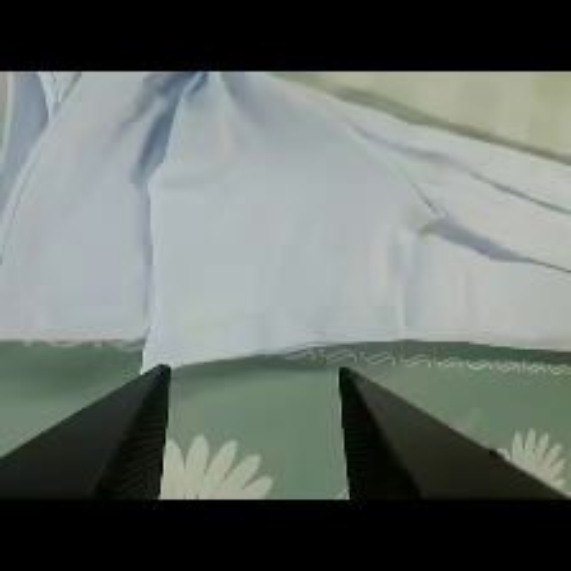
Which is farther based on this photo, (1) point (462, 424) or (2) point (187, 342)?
(1) point (462, 424)

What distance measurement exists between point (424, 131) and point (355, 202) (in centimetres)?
7.3

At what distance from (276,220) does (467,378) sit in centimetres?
21.3

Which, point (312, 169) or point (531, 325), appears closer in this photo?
point (312, 169)

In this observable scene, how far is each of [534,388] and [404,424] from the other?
472 millimetres

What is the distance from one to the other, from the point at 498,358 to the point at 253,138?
0.274 m

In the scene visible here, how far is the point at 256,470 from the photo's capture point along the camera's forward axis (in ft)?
1.236

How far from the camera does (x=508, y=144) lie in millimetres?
453

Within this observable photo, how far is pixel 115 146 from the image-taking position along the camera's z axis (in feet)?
1.002

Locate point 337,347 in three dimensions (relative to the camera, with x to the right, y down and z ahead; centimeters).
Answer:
(4.7, 3.4, 39.8)

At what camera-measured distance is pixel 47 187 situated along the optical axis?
292 mm

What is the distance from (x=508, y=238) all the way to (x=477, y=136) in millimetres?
85

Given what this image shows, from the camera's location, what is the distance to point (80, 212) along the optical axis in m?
0.302

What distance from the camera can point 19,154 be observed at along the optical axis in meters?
0.284

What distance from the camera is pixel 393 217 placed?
40.7 cm

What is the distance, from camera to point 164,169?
12.63 inches

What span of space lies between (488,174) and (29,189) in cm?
31.9

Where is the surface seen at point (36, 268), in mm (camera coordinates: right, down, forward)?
(-110, -13, 295)

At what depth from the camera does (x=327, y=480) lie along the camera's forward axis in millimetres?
408

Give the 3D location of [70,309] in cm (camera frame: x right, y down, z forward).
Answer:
(-9.8, 0.7, 30.6)

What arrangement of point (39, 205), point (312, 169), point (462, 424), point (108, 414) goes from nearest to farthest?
point (108, 414) → point (39, 205) → point (312, 169) → point (462, 424)

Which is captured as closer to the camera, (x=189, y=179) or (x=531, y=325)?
(x=189, y=179)

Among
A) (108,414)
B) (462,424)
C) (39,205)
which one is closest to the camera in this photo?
(108,414)
